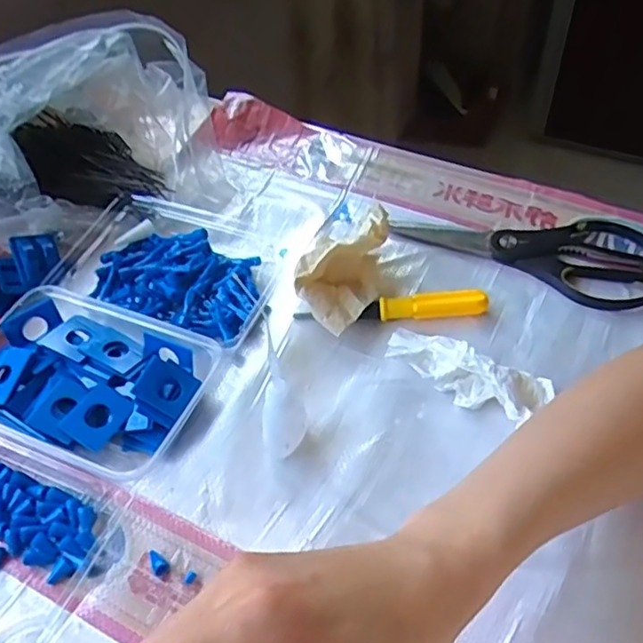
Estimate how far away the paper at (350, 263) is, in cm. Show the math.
Edge pixels: (296, 295), (389, 222)
Actual size across the view ≈ 8.9 cm
Size in pixels = √((389 − 296)² + (295 − 222)²) = 118 px
Focal length ≈ 630 px
Distance = focal length × actual size / size in pixels = 630 × 8.9 / 118 = 47.5 cm
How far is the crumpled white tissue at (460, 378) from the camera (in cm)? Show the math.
Edge pixels: (389, 340), (540, 407)
Actual size across the view ≈ 11.4 cm
Size in pixels = √((540 − 389)² + (407 − 340)²) = 165 px
Distance = focal length × actual size / size in pixels = 630 × 11.4 / 165 = 43.5 cm
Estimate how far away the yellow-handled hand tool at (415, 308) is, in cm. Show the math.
Edge pixels: (363, 310), (489, 302)
Actual size across the view ≈ 9.5 cm
Size in pixels = √((489 − 363)² + (310 − 302)²) = 126 px
Distance = focal length × actual size / size in pixels = 630 × 9.5 / 126 = 47.5 cm
